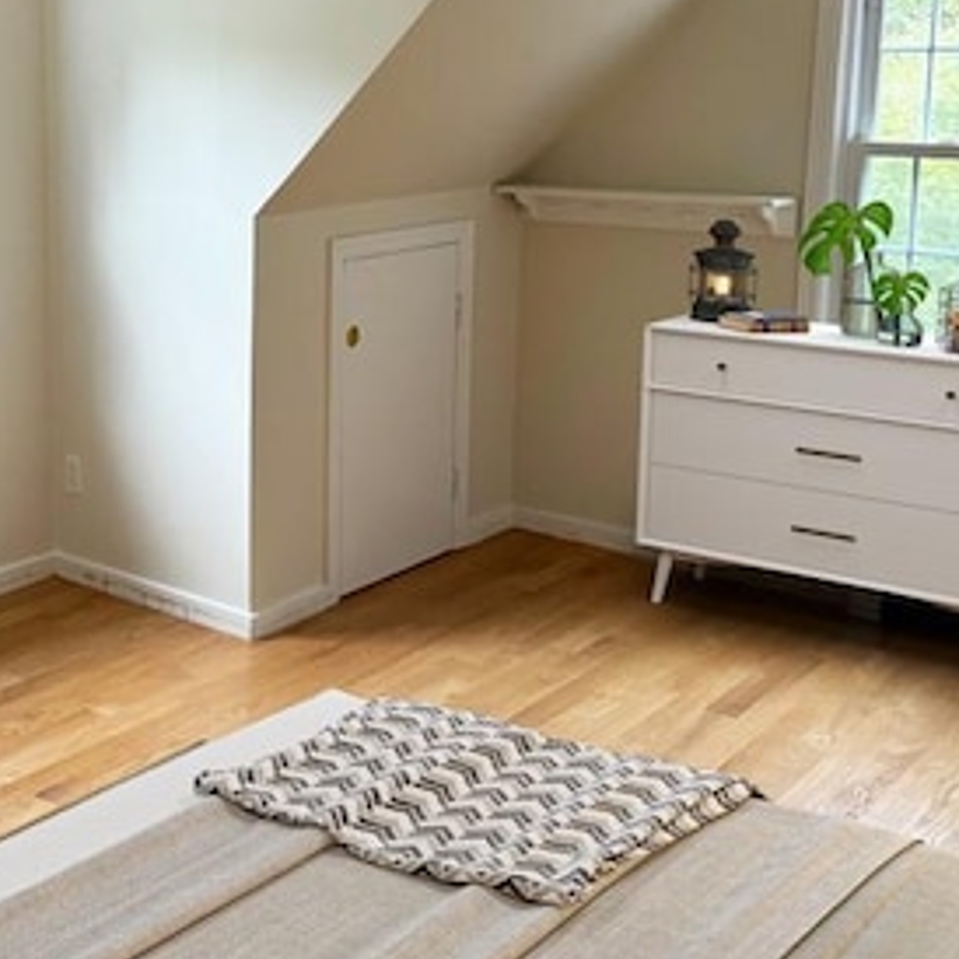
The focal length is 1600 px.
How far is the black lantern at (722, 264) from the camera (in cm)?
466.0
